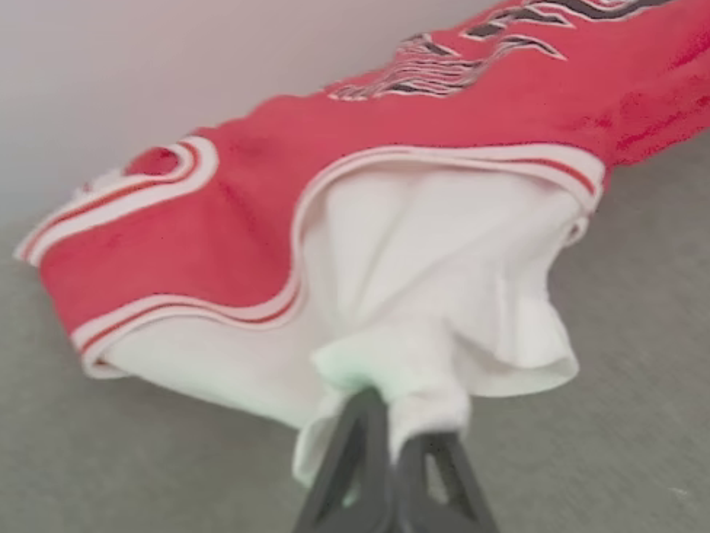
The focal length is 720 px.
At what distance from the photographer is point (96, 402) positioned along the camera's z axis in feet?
0.788

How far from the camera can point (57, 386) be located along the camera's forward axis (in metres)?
0.246

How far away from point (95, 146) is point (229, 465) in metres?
0.230

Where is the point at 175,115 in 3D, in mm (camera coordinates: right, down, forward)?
(-96, -81, 394)

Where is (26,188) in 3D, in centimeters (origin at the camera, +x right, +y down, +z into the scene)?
(-17.1, -4.1, 38.7)

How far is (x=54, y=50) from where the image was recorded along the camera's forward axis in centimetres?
34.0

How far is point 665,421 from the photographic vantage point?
0.202 m

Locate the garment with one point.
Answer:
(496, 80)

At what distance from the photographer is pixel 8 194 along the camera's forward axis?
38.5 centimetres

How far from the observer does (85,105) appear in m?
0.368

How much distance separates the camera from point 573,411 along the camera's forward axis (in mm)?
208

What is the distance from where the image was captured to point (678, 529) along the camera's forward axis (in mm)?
184

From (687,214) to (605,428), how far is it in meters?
0.093

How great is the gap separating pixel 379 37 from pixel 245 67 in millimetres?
80
